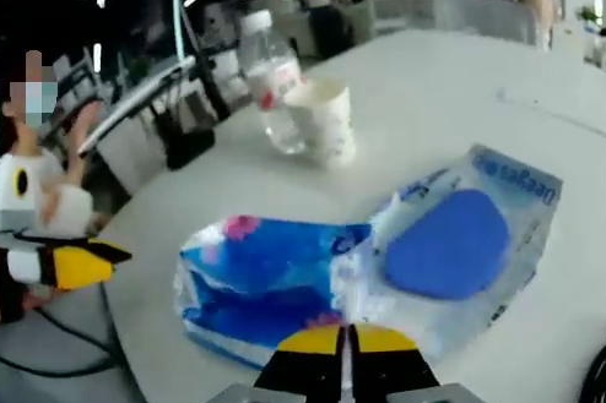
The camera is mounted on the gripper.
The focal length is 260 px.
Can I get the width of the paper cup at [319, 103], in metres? approx. 0.052 metres
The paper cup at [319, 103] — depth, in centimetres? approx. 23.2 centimetres
